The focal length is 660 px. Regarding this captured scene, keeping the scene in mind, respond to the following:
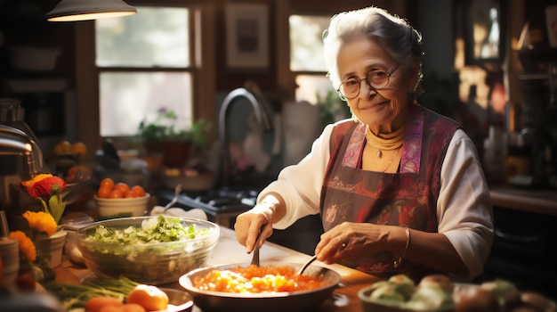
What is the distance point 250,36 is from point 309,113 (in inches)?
35.0

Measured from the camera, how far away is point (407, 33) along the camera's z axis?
214 centimetres

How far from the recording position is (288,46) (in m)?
5.22

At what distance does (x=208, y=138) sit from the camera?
197 inches

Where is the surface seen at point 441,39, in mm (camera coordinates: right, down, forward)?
(1262, -897, 5137)

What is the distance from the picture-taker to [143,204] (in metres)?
2.75

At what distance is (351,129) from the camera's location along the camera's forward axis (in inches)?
94.3

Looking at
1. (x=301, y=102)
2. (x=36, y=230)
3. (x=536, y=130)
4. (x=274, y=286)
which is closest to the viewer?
(x=274, y=286)

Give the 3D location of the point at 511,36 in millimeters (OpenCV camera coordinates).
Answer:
(1519, -781, 4340)

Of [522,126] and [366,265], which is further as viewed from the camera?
[522,126]

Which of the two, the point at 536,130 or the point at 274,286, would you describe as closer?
the point at 274,286

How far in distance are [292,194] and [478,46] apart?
108 inches

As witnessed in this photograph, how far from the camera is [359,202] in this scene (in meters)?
2.21

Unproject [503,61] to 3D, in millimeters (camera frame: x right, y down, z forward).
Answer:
(1490, -623, 4410)

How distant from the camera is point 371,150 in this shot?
7.52ft

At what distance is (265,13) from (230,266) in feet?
12.2

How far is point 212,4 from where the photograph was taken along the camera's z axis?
503 centimetres

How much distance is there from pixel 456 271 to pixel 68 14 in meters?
1.47

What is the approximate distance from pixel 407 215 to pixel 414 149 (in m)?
0.21

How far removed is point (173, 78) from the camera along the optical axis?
17.0 ft

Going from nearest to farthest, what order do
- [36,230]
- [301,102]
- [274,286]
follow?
1. [274,286]
2. [36,230]
3. [301,102]

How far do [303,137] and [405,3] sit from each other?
161 centimetres

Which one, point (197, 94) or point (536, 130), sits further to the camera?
point (197, 94)
